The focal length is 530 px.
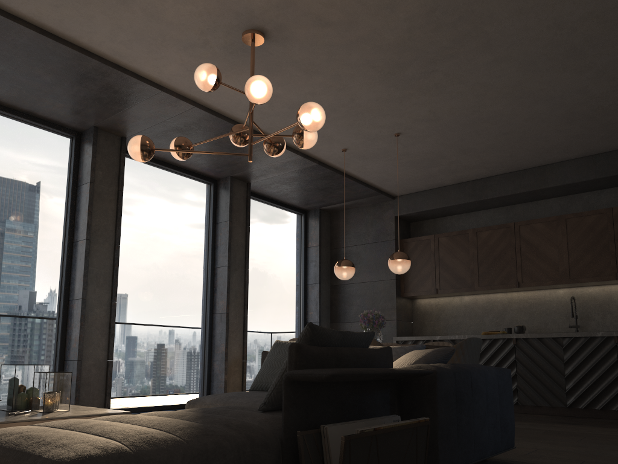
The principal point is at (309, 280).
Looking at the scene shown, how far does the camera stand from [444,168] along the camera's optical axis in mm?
6837

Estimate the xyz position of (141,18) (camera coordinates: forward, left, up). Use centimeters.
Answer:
(386, 121, 190)

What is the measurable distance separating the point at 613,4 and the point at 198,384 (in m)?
5.59

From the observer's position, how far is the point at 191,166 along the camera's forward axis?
263 inches

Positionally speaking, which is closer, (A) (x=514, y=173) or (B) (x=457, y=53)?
(B) (x=457, y=53)

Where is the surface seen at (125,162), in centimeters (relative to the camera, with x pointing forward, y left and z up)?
(613, 211, 136)

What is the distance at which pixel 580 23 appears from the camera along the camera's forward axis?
153 inches

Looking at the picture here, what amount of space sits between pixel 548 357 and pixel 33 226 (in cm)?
583

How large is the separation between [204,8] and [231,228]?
342cm

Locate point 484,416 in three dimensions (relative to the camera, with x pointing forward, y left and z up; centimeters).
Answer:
(300, -99, -76)

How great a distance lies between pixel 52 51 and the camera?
13.8 feet

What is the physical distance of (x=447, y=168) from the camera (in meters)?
6.82

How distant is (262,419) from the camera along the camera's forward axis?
225 centimetres

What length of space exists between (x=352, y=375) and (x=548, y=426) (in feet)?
12.8

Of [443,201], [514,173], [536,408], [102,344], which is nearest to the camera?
[102,344]

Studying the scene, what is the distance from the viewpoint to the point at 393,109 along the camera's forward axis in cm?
522

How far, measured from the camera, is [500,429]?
3.21 m

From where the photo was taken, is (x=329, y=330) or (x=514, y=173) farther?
(x=514, y=173)

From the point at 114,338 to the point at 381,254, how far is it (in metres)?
4.12

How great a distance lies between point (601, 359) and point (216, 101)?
4960 millimetres

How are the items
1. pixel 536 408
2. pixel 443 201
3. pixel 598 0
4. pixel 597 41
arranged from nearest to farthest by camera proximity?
pixel 598 0 < pixel 597 41 < pixel 536 408 < pixel 443 201

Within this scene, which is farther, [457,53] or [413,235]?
[413,235]

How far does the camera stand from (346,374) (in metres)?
2.06
